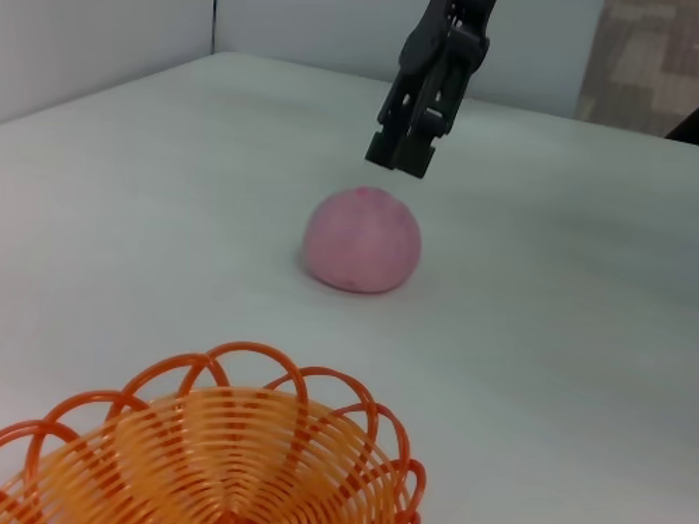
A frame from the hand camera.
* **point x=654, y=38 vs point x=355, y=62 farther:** Point x=654, y=38
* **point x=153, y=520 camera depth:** 27 cm
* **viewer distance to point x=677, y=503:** 32 cm
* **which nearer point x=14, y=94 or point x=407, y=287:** Point x=407, y=287
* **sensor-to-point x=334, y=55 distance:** 82 cm
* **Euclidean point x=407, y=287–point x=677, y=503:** 17 cm
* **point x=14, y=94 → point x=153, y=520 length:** 43 cm
